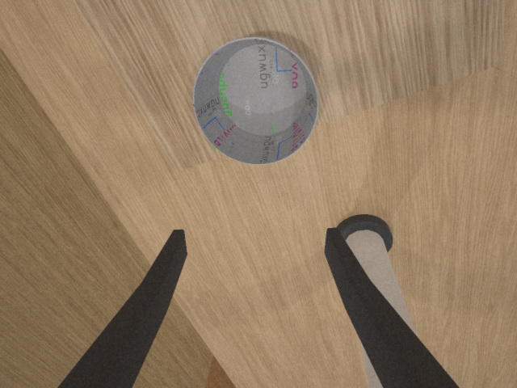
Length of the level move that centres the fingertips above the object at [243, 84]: 0.04 meters
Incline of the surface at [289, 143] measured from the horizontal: 82°
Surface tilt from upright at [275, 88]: 90°
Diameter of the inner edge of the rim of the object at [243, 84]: 0.14 meters
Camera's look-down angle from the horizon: 56°
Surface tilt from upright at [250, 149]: 10°
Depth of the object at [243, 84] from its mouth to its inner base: 0.07 meters
